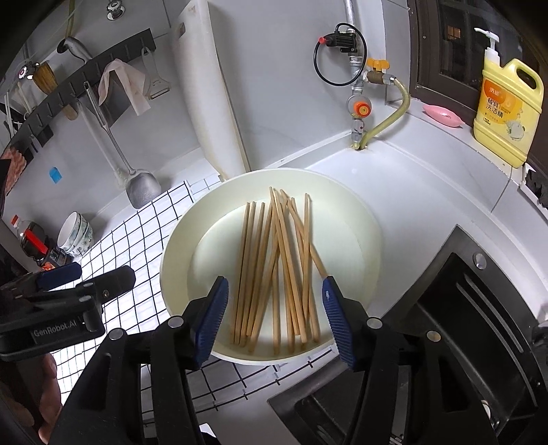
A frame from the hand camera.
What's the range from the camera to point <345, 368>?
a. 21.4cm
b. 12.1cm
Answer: a
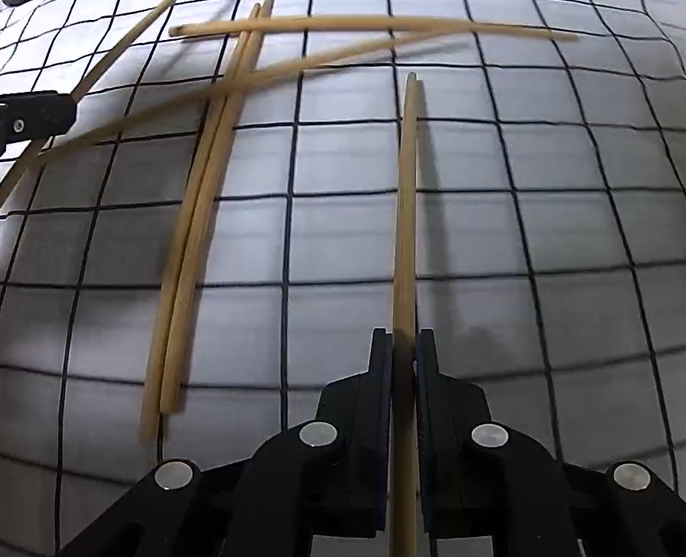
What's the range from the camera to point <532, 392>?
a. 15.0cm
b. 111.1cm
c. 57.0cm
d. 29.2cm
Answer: a
